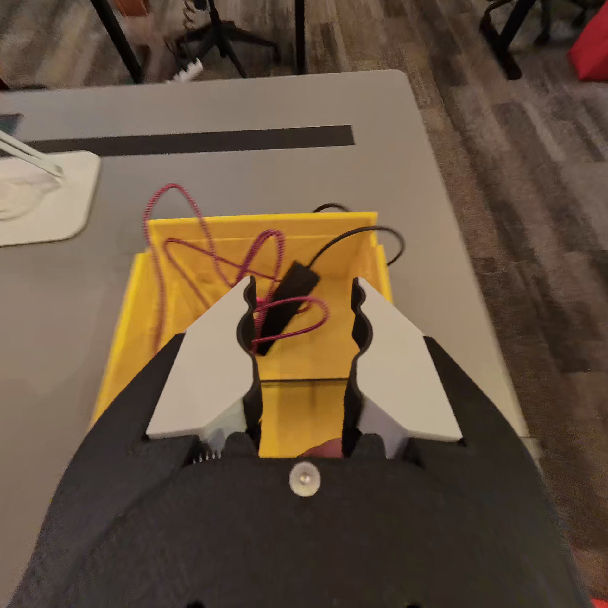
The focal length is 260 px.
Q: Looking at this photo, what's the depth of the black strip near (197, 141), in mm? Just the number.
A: 419
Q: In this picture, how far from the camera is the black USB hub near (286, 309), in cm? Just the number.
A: 24.8
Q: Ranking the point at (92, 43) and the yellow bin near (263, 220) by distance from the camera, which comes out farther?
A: point at (92, 43)
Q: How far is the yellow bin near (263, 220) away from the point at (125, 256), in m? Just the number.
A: 0.227
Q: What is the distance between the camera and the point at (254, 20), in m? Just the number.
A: 1.849
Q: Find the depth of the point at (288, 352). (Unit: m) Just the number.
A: 0.290
